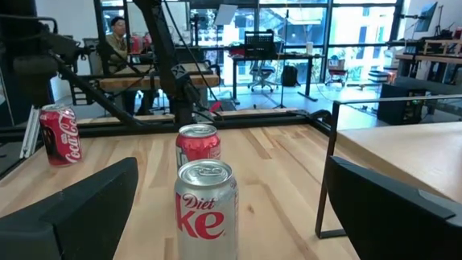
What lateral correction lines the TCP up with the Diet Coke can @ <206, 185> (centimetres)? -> 1.6 to the left
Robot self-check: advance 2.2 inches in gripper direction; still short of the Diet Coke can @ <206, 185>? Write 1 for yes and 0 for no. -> 1
